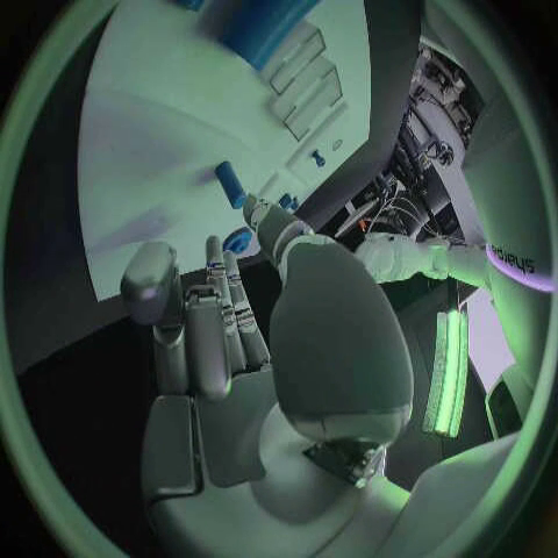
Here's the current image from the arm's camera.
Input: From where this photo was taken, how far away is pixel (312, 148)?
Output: 191 mm
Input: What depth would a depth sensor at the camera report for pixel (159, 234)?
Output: 151 mm
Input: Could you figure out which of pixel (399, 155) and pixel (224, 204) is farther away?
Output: pixel (399, 155)
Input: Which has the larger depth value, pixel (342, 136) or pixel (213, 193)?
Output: pixel (342, 136)
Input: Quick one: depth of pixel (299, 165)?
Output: 217 mm
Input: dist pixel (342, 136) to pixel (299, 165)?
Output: 88 mm
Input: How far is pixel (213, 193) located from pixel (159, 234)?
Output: 74 mm
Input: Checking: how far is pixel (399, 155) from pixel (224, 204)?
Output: 706 mm
